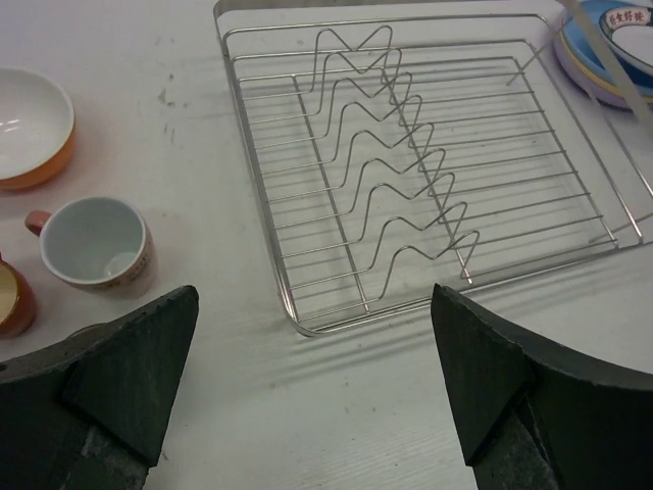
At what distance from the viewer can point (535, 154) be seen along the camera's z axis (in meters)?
0.492

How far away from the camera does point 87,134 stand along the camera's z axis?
397 mm

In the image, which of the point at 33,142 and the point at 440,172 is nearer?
the point at 33,142

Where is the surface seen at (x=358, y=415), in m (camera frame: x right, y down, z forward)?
(0.022, 0.146, 0.345)

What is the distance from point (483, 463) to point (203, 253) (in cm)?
31.8

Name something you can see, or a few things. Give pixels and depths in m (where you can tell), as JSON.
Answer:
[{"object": "pink-handled cup", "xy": [97, 245], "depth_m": 0.323}, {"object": "orange bowl", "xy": [31, 128], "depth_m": 0.371}, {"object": "brown cup", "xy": [8, 296]}]

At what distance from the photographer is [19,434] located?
67 millimetres

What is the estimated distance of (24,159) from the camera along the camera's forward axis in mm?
366

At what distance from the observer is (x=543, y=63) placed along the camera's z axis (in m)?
0.552

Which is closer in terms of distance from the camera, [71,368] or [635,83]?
[71,368]

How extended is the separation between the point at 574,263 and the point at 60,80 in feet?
1.946

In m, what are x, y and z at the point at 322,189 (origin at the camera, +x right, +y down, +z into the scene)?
(-0.010, -0.061, 0.411)

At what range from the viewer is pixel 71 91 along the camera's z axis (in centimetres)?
41.2

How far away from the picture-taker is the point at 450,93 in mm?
504

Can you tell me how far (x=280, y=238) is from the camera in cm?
39.2

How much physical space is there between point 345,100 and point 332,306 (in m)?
0.247

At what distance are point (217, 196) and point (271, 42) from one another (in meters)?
0.222

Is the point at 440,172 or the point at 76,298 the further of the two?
the point at 440,172
